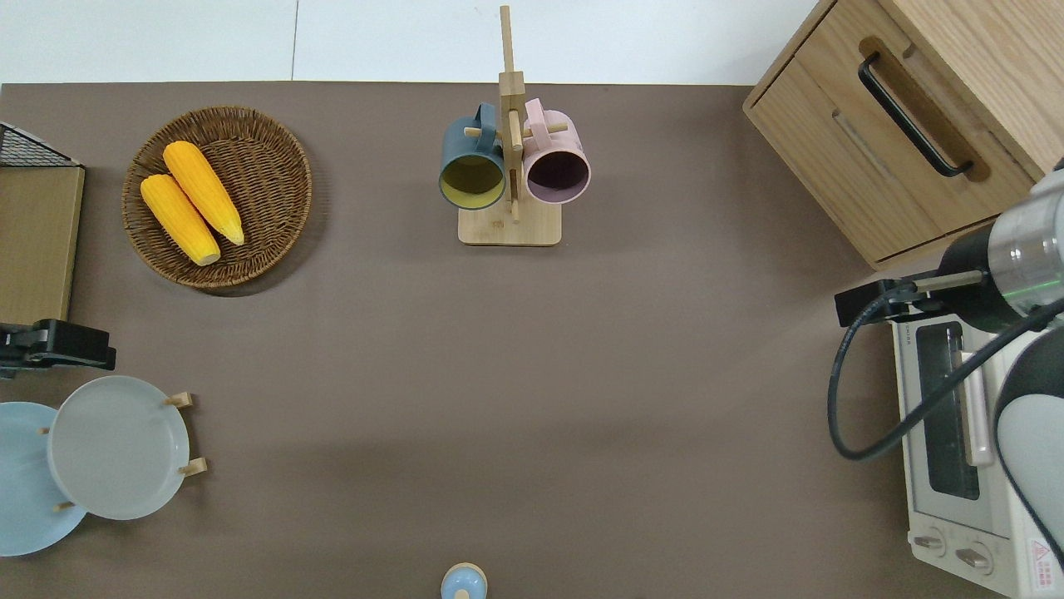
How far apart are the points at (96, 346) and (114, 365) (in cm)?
5.2
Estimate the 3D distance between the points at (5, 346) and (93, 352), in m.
0.058
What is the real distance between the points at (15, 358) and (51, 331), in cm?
4.8
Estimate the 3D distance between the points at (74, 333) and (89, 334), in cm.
1.4
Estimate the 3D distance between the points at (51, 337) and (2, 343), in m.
0.031
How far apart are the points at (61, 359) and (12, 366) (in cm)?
3.0
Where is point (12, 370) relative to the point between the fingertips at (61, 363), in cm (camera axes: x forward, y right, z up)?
-0.4, -4.2, -0.6
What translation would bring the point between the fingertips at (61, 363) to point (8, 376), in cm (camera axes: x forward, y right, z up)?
-1.0, -4.1, -1.0
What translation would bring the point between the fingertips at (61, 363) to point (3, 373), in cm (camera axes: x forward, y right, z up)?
-1.4, -4.1, -0.7
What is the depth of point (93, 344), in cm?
48.9
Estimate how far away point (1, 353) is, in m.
0.438
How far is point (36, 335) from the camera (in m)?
0.443
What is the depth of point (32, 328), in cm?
47.1
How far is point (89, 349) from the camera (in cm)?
48.9
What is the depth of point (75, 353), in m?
0.463
